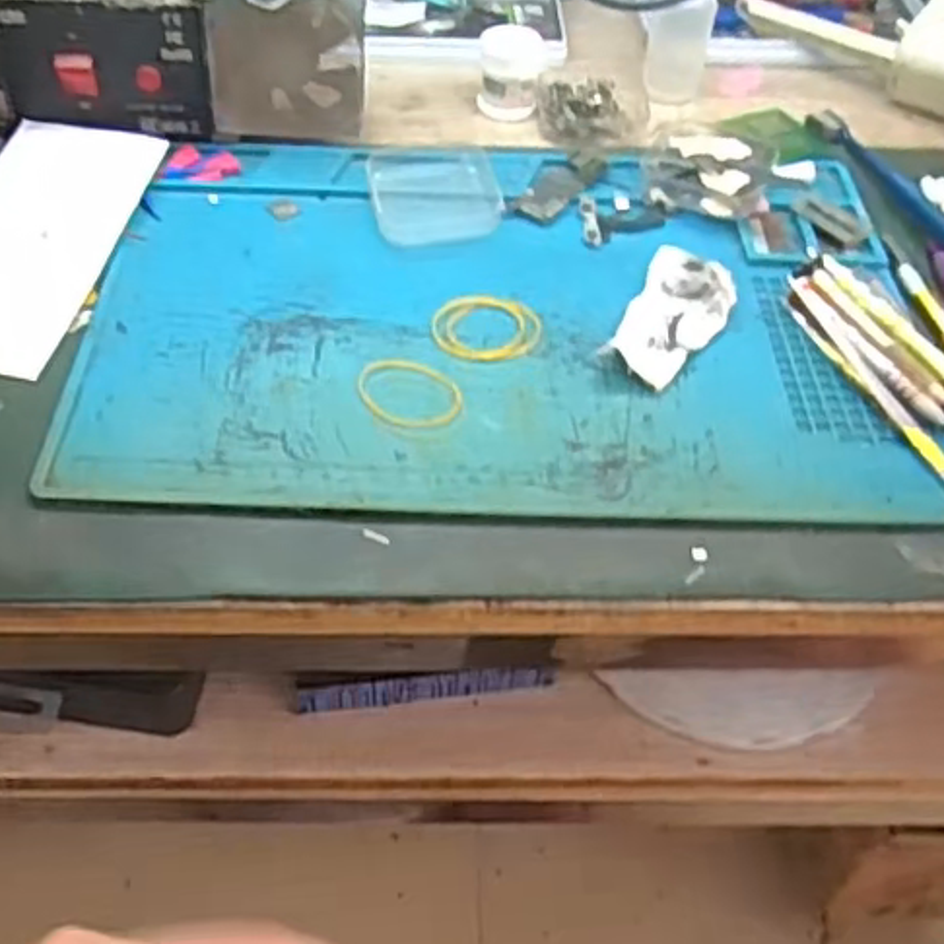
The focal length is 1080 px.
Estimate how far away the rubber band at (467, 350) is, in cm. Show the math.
Endpoints: (430, 328), (542, 328)
True size ~ 5.1 cm
Size in pixels = 542 - 430 = 112 px
Distance from the camera = focal length * true size / size in pixels = 1080 * 5.1 / 112 = 49.2 cm
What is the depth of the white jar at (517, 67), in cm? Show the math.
Endpoints: (512, 23), (512, 122)
True size ~ 5.7 cm
Size in pixels = 122 - 23 = 99 px
Distance from the camera = focal length * true size / size in pixels = 1080 * 5.7 / 99 = 62.2 cm
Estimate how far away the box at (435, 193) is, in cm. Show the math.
Endpoints: (368, 199), (504, 199)
True size ~ 6.9 cm
Size in pixels = 504 - 368 = 136 px
Distance from the camera = focal length * true size / size in pixels = 1080 * 6.9 / 136 = 54.8 cm
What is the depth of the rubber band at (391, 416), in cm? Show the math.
Endpoints: (355, 387), (464, 403)
True size ~ 4.7 cm
Size in pixels = sqrt((464 - 355)**2 + (403 - 387)**2) = 110 px
Distance from the camera = focal length * true size / size in pixels = 1080 * 4.7 / 110 = 46.1 cm
